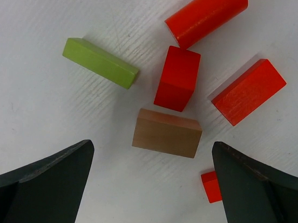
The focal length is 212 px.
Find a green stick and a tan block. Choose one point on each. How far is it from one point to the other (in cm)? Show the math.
Green stick: at (100, 62), depth ≈ 13.9 cm
Tan block: at (167, 133), depth ≈ 15.6 cm
Offset in the image plane ≈ 6.6 cm
Depth offset = 15.6 - 13.9 = 1.7 cm
Straight-line distance = sqrt(offset in the image plane^2 + depth offset^2) = sqrt(6.6^2 + 1.7^2) = 6.8 cm
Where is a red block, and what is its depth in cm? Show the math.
Location: (177, 78)
Edges: (161, 74), (195, 84)
Span in pixels = sqrt((195 - 161)^2 + (84 - 74)^2) = 35 px
Physical span ≈ 2.5 cm
Depth = focal length * physical span / span in pixels = 212 * 2.5 / 35 = 15.1 cm
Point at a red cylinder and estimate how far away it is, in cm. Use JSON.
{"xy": [206, 17], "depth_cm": 13.2}
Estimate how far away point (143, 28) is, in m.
0.15
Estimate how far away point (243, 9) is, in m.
0.14
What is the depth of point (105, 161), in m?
0.19
